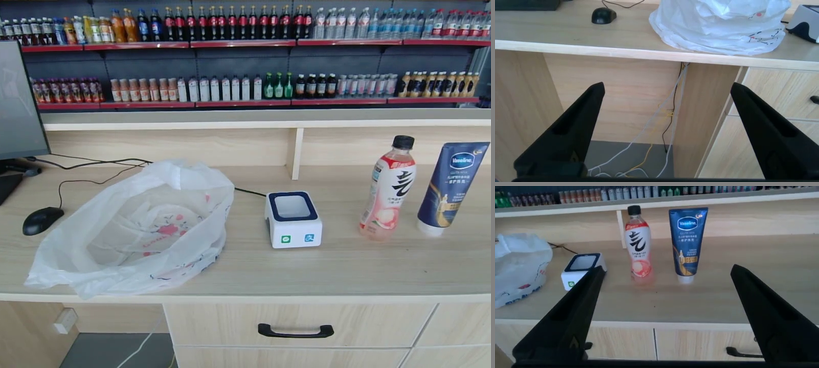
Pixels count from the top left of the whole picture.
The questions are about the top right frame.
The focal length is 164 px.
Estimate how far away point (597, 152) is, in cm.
111.5
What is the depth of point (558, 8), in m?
0.497
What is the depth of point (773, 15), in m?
0.236
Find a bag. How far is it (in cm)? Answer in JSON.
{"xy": [723, 22], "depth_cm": 23.8}
